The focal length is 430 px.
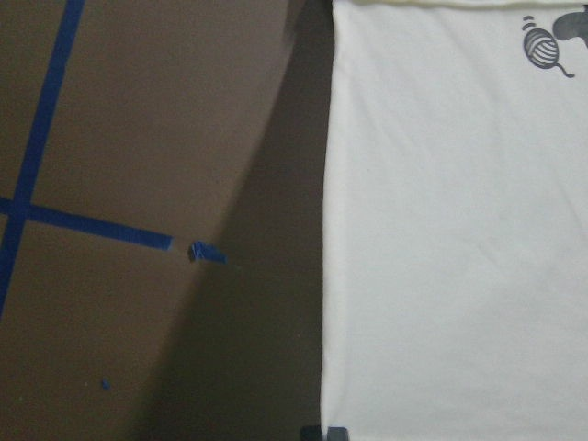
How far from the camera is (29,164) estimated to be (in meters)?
0.258

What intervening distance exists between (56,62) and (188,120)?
0.276ft

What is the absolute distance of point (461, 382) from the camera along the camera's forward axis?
29.3cm

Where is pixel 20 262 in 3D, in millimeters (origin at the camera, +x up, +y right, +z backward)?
(-24, -168, -261)

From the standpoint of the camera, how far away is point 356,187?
289mm

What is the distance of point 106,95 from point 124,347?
160 mm

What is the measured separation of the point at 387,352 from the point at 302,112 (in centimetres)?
16.9

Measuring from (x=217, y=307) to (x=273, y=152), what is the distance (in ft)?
0.356

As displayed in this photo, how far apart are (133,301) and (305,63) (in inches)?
7.50

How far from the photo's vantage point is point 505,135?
0.303 m

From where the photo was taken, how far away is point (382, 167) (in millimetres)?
291

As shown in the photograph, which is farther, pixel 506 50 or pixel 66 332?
pixel 506 50

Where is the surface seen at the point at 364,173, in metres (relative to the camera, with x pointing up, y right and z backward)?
(0.034, 0.047, -0.289)

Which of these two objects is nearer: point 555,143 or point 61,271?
point 61,271

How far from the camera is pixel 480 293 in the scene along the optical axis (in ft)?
0.986

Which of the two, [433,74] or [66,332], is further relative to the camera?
[433,74]

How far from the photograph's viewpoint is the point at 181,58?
0.882 ft

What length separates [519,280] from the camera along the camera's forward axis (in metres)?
0.306

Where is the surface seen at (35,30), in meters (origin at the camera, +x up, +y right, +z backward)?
(0.115, -0.155, -0.254)

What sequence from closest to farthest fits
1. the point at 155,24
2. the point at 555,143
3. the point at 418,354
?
the point at 155,24
the point at 418,354
the point at 555,143

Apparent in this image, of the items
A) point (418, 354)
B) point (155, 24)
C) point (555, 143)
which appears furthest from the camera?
point (555, 143)

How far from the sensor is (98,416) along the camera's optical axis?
0.901 feet
